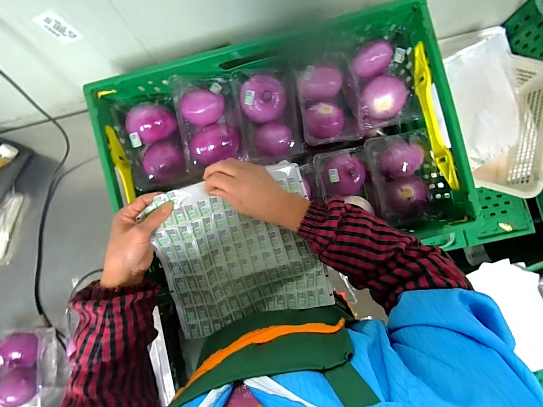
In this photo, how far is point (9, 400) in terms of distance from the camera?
0.533m

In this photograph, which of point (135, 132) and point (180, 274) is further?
point (135, 132)

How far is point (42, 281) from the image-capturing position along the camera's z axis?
23.91 inches

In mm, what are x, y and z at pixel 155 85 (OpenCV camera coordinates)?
(-224, -229, 502)

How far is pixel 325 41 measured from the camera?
1.642 ft

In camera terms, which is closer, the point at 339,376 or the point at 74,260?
the point at 339,376

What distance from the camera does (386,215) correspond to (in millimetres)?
572

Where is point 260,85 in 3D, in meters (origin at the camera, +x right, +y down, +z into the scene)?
(-0.021, -0.224, 0.491)

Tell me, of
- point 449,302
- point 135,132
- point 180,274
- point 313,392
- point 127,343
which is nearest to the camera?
point 313,392

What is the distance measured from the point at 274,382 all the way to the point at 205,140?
1.260ft

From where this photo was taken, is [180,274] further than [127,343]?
Yes

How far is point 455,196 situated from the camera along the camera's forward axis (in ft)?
1.512

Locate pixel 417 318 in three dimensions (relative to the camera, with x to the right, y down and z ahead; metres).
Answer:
(0.149, 0.118, 0.265)

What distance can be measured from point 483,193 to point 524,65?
380 mm

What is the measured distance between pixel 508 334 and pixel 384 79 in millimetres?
426

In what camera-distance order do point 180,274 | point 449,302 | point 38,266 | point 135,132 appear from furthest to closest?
point 38,266
point 135,132
point 180,274
point 449,302

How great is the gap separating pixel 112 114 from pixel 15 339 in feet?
1.679

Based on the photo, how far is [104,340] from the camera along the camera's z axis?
326mm

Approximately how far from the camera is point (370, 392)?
0.651 ft

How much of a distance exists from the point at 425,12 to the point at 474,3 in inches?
20.70

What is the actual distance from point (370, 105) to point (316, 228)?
286 millimetres

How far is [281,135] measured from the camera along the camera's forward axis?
50.5cm

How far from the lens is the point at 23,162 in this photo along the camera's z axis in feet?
1.966
